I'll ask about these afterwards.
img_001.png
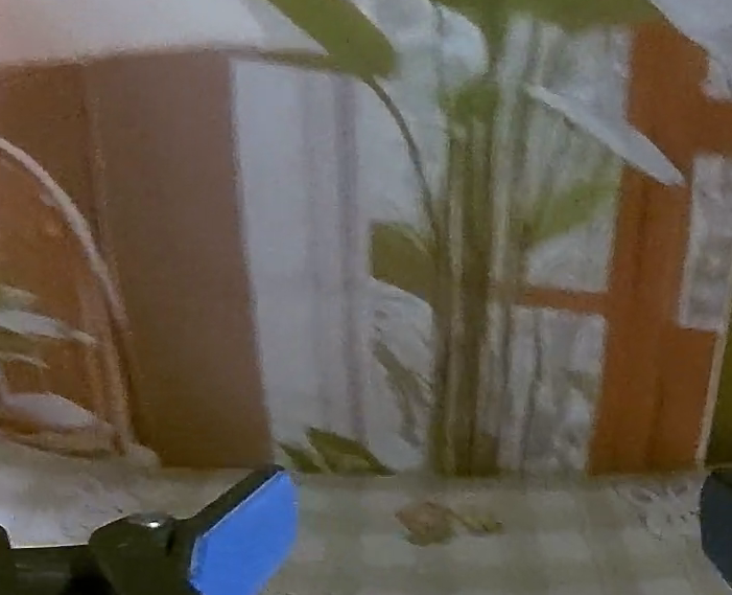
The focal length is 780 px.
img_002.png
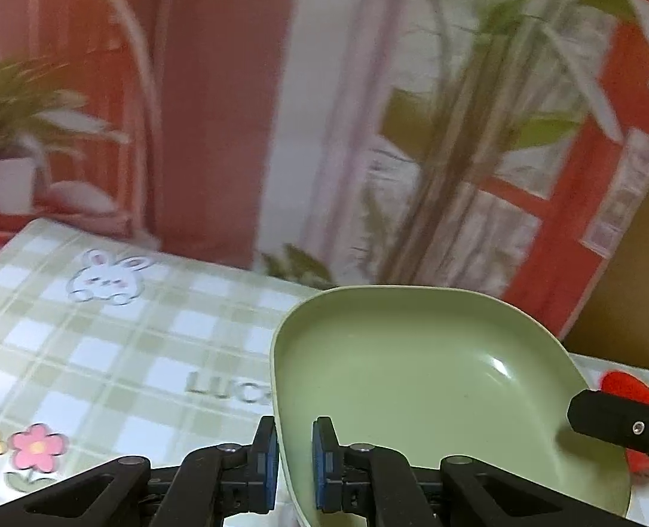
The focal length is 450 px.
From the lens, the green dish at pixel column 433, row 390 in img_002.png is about 7.5 in away.
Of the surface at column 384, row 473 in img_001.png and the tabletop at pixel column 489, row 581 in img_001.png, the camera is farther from the surface at column 384, row 473 in img_001.png.
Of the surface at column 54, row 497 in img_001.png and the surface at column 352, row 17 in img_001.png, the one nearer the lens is the surface at column 352, row 17 in img_001.png.
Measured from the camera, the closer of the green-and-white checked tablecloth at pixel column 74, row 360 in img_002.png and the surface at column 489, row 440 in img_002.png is the surface at column 489, row 440 in img_002.png.
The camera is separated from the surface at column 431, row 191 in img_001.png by 22.3 in.
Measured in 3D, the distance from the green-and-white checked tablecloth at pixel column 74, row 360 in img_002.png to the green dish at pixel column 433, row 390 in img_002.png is 10.5 in.
